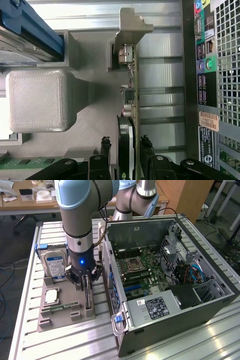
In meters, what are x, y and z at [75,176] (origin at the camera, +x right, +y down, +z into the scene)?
(-0.025, 0.048, 0.092)

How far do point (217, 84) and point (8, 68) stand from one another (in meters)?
0.239

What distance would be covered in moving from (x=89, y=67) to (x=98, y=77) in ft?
0.058

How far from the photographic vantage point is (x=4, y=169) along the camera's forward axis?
0.181 meters

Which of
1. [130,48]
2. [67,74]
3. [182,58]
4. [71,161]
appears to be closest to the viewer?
[67,74]

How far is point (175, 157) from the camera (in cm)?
22.4

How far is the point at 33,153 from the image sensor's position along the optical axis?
0.688 feet

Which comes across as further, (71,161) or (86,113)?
(86,113)

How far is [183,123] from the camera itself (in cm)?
22.4

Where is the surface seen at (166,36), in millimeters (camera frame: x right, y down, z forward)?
(62, -70, 222)

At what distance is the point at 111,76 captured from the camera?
0.705 ft

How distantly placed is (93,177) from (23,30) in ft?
0.302

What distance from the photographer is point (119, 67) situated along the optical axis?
20.1cm

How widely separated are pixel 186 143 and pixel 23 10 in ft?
0.699

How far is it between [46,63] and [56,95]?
120 mm

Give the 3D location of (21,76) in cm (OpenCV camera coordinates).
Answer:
(-4.3, -0.6, 7.3)

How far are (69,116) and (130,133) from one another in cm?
7.5

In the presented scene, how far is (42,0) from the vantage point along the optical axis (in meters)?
0.216

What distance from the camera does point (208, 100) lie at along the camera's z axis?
0.184 m

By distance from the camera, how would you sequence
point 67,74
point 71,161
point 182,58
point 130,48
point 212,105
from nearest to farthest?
point 67,74, point 71,161, point 130,48, point 212,105, point 182,58

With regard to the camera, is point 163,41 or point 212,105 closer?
point 212,105

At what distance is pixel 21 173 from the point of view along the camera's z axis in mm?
209
